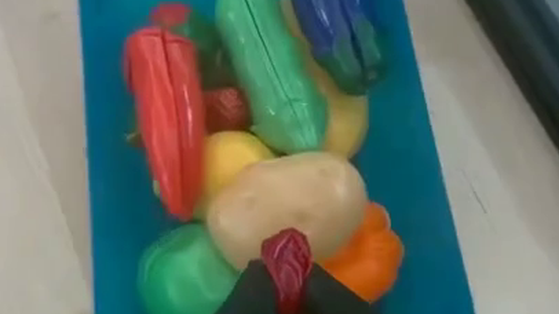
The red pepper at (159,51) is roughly 26mm across.
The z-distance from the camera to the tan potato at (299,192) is 152mm.
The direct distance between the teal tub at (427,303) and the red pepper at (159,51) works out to 141mm.
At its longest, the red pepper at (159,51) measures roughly 78mm.
